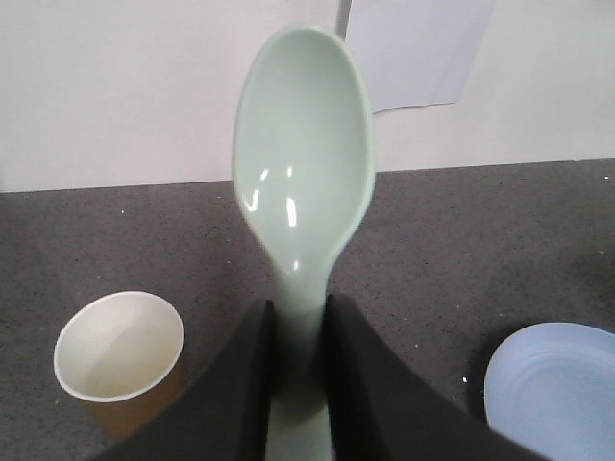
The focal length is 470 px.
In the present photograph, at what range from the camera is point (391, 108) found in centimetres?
59.9

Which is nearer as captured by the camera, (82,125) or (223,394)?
(223,394)

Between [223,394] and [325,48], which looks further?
[325,48]

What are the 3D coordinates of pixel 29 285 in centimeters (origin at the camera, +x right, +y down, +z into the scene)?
(-28.9, 8.1, 51.0)

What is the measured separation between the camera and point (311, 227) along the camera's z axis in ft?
0.39

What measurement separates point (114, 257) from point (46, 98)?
0.20 metres

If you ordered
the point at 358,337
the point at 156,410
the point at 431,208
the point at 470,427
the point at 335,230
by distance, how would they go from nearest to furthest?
the point at 470,427
the point at 358,337
the point at 335,230
the point at 156,410
the point at 431,208

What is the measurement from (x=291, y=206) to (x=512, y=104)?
636 millimetres

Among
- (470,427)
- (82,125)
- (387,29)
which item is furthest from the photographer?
(82,125)

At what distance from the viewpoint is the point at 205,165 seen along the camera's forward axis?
639 mm

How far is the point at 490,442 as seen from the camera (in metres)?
0.06

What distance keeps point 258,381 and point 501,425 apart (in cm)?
41.1

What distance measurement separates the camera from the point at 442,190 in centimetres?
67.8

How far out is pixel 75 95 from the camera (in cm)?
54.4

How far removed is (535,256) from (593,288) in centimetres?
7.0

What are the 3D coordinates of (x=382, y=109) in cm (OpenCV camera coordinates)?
(10.6, -12.8, 59.4)

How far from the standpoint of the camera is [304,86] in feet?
0.42

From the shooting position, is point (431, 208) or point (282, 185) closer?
point (282, 185)

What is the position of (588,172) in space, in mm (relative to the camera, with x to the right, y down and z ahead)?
(449, -60, 737)

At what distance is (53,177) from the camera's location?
0.61 m

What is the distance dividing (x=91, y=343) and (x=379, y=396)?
1.091 ft

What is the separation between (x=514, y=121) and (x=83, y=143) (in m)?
0.59

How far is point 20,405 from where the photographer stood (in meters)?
0.42
